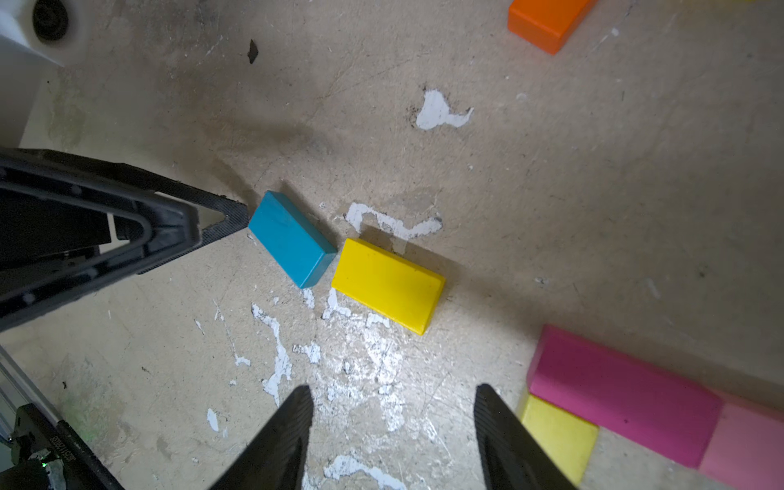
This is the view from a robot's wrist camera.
Find: distance between gripper tips and the pink block at 611,388.
Options: 52.8 cm | 9.4 cm | 16.7 cm | 29.7 cm
Answer: 9.4 cm
Should the hand be moved left or right to match up with the grey-blue block at 292,240?
Options: left | right
Answer: left
Please state the horizontal and vertical adjustment that aligns the gripper's axis with the yellow block at 377,278. Measure in centimetres.
Answer: Left 0.8 cm and up 0.3 cm.
